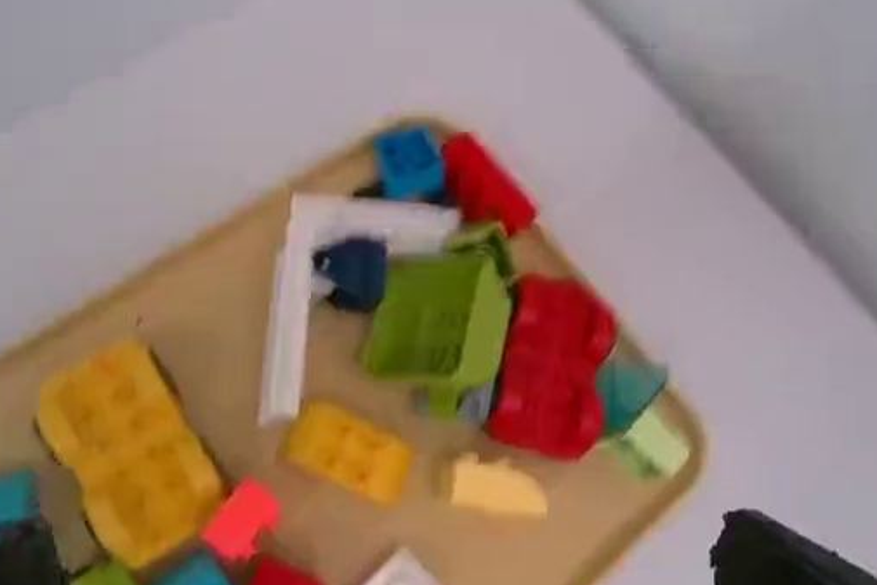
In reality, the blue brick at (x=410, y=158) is 3.6 centimetres wide.
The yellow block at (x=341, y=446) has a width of 3.2 centimetres.
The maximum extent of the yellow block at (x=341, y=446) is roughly 6.2 centimetres.
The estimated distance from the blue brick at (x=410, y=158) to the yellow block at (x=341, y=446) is 16.2 centimetres.
